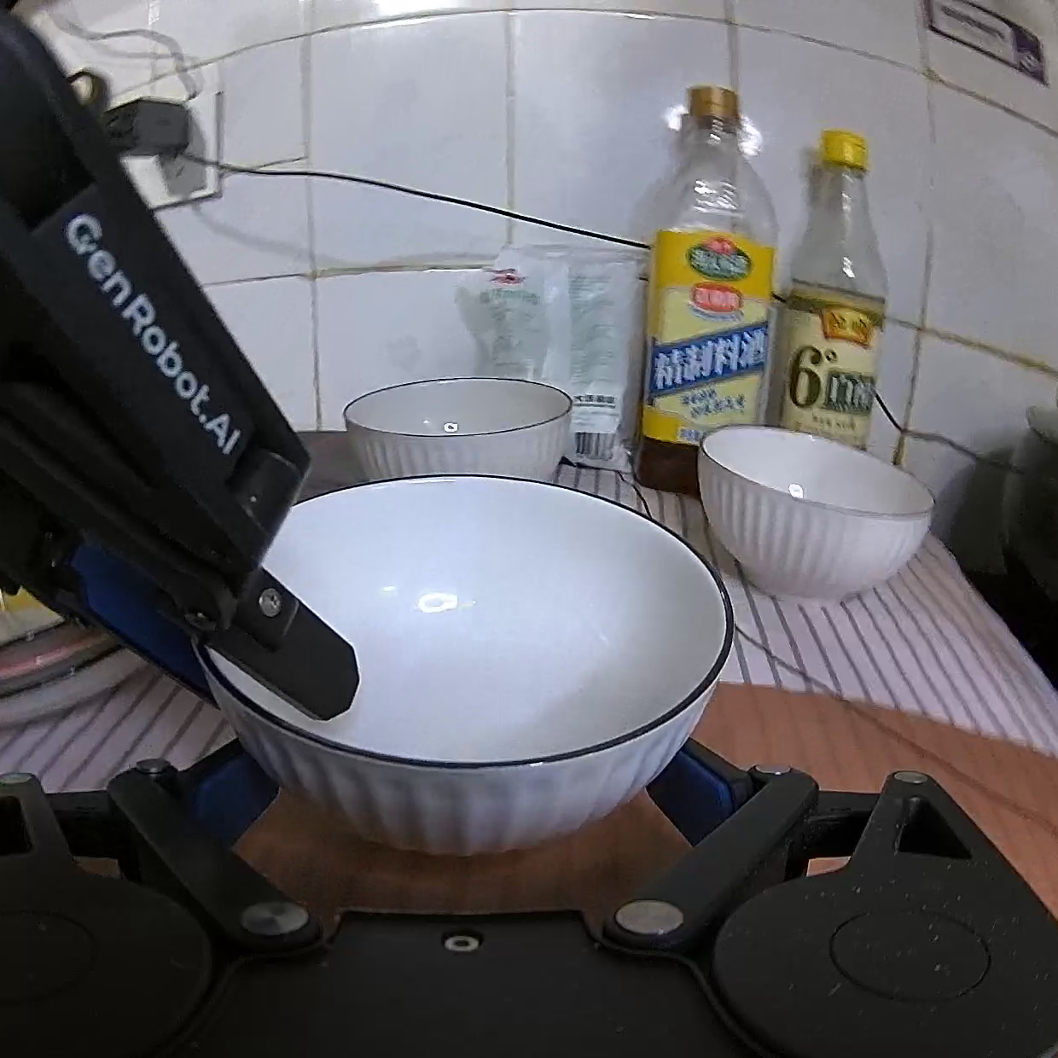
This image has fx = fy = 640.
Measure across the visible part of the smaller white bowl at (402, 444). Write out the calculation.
Physical size ≈ 10.8 cm
Edges: (346, 428), (569, 428)
Apparent size = 569 - 346 = 223 px
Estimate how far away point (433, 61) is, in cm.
33.1
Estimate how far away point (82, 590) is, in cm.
12.0
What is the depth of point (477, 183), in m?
0.376
